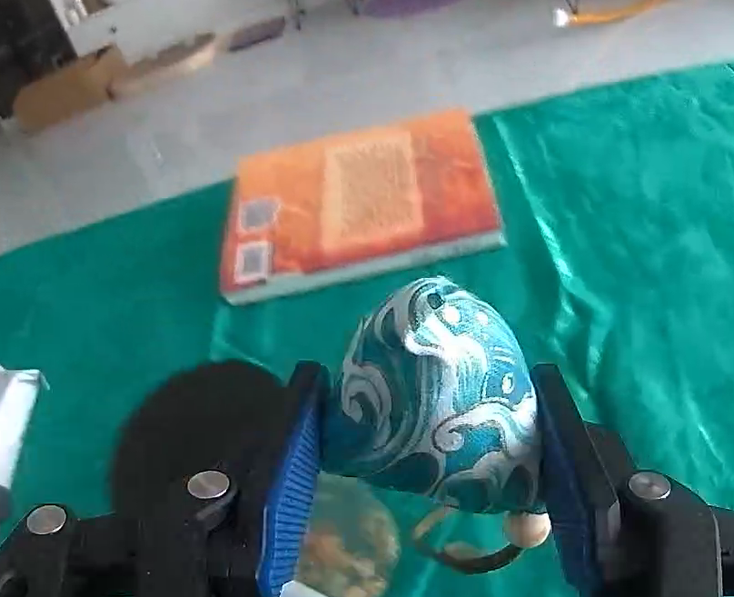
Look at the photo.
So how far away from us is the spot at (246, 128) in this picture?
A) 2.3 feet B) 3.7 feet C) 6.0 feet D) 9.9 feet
C
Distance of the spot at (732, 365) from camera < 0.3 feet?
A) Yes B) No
B
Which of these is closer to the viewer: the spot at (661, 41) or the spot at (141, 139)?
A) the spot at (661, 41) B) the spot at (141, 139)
A
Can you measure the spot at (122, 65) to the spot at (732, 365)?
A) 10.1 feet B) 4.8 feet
A
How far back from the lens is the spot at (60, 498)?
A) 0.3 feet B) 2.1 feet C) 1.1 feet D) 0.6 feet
C
